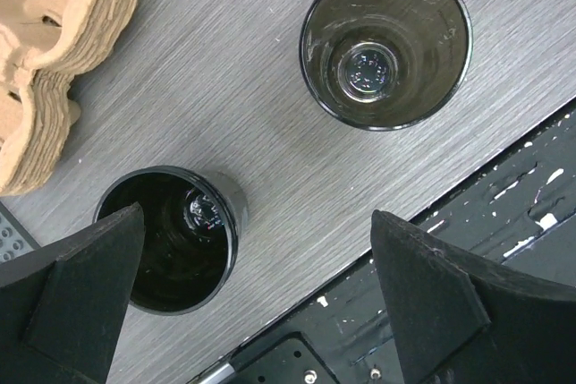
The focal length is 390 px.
Is the black cup seen at 192,204 at a distance of less than 40 cm from the tips of the gripper fingers?
Yes
